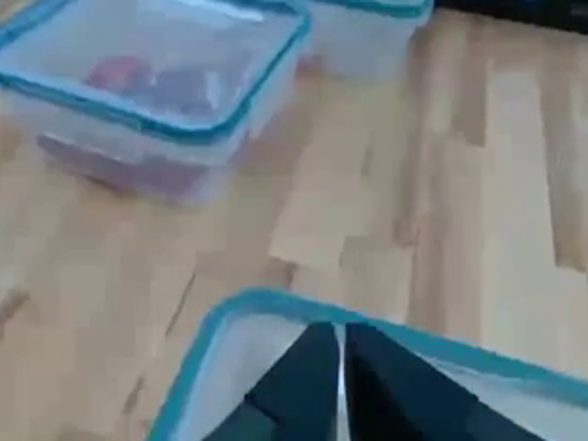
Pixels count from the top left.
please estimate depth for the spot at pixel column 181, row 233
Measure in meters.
0.431 m, roughly.

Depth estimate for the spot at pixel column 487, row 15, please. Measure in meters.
It's roughly 0.750 m from the lens.

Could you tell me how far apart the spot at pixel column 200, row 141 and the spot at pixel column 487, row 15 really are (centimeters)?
It's about 49.3 cm.

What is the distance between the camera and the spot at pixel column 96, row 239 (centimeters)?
Looks like 41.9 cm.

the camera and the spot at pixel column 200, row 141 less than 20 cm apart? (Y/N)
N

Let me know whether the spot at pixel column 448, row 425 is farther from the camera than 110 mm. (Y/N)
N

